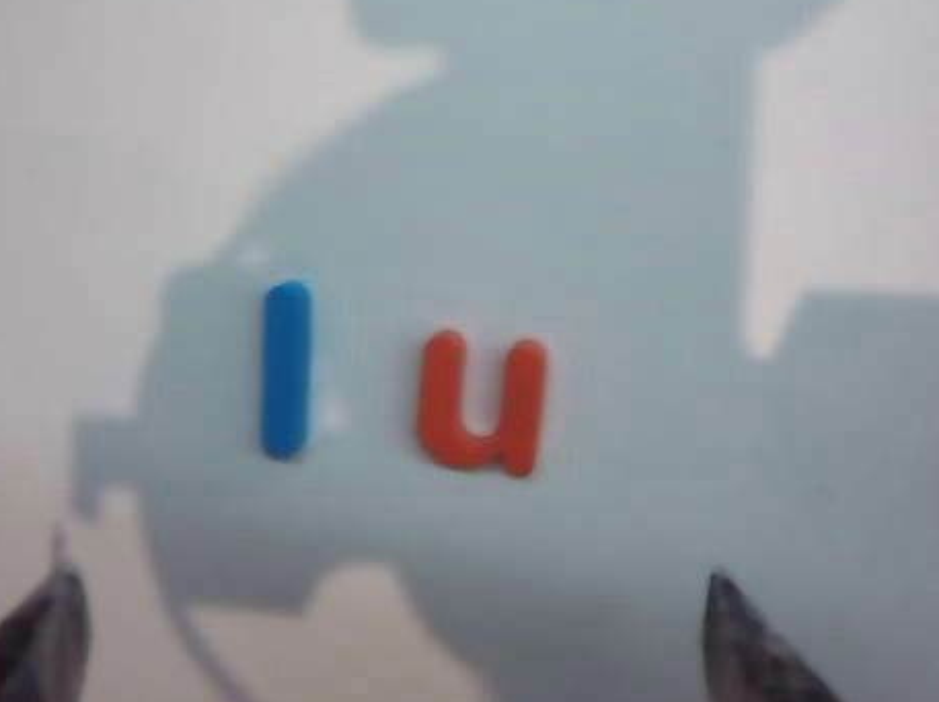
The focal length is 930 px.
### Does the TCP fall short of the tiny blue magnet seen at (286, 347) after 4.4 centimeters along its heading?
Yep.

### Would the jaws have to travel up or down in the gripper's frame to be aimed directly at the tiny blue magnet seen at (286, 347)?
Down.

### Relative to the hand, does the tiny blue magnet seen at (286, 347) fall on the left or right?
Left.

